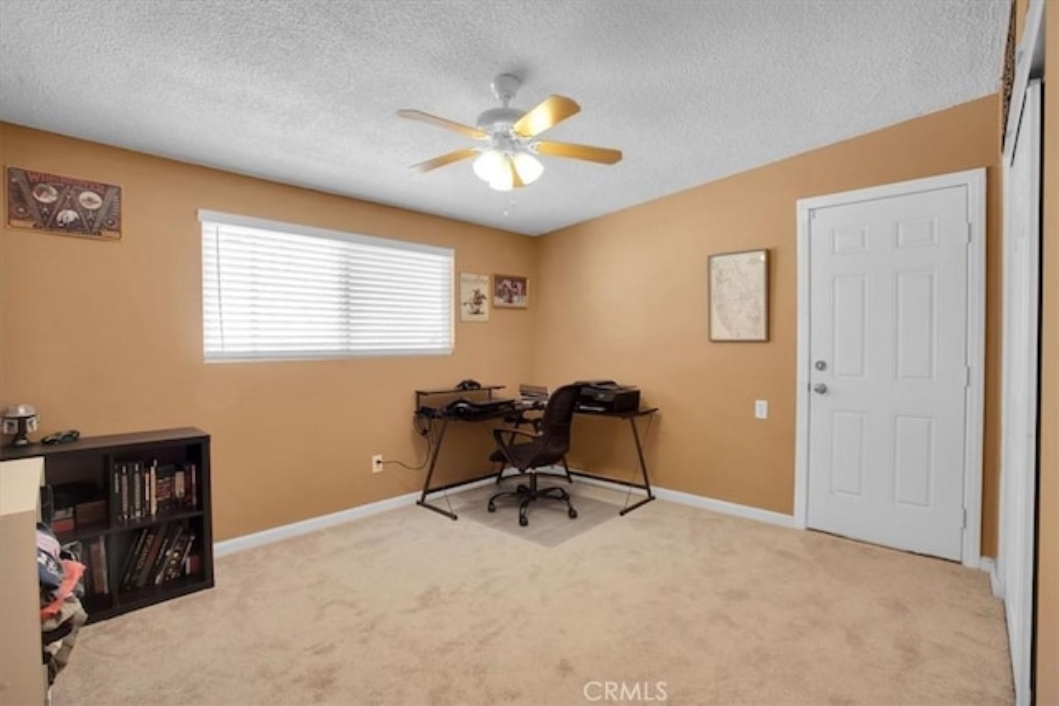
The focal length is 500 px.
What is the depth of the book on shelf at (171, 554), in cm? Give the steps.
Endpoints: (180, 524), (162, 583)
Real size ≈ 31.2 cm
Size in the image = √((180 − 162)² + (583 − 524)²) = 62 px
Depth = focal length × real size / size in the image = 500 × 31.2 / 62 = 251.6 cm
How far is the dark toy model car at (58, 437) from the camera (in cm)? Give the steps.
Endpoints: (40, 441), (80, 434)
Real size ≈ 19.5 cm
Size in the image = √((80 − 40)² + (441 − 434)²) = 41 px
Depth = focal length × real size / size in the image = 500 × 19.5 / 41 = 237.8 cm
